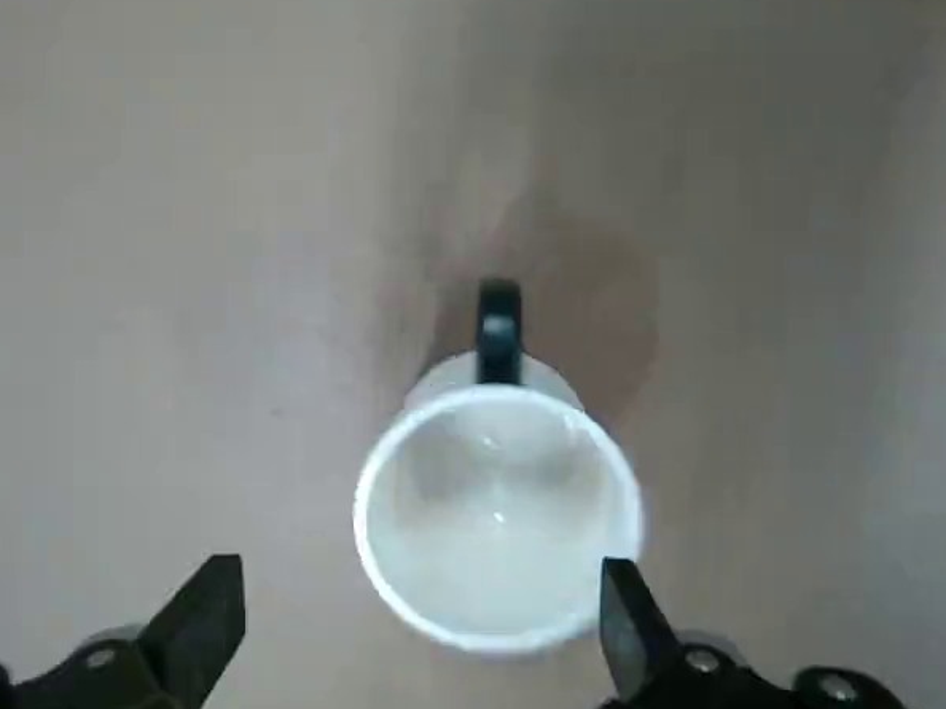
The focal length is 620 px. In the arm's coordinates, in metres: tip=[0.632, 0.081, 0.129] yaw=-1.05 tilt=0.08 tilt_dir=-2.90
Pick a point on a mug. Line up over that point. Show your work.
Mug: pixel (496, 494)
Going straight down, the gripper lands at: (450, 421)
Gap right in the picture ≈ 0.021 m
Gap up in the picture ≈ -0.035 m
Picture right, in the arm's axes = (cos(yaw), sin(yaw)) = (cos(-1.05), sin(-1.05)) = (0.498, -0.867)
Picture up, in the arm's axes = (-sin(yaw), cos(yaw)) = (0.867, 0.498)
Move = gap right · picture right + gap up · picture up = 0.021 · (0.498, -0.867) + (-0.035) · (0.867, 0.498) = (-0.020, -0.036) m
Goal = tip + move = (0.632, 0.081) + (-0.020, -0.036) = (0.612, 0.045) m
Distance to move = √((-0.020)² + (-0.036)²) = 0.041 m
Lined up already (within 0.02 m)? 0.041 ≥ 0.02, so no
